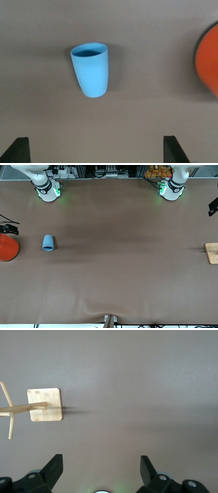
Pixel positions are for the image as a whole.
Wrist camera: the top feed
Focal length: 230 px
Question: With 21 centimeters more along my pointing direction, would I still be short of the small light-blue tapered cup at (90, 70)? Write 1 for yes and 0 for no.
Answer: 1

Question: For the next grasp on the small light-blue tapered cup at (90, 70), shift left or shift right?
Answer: Left.

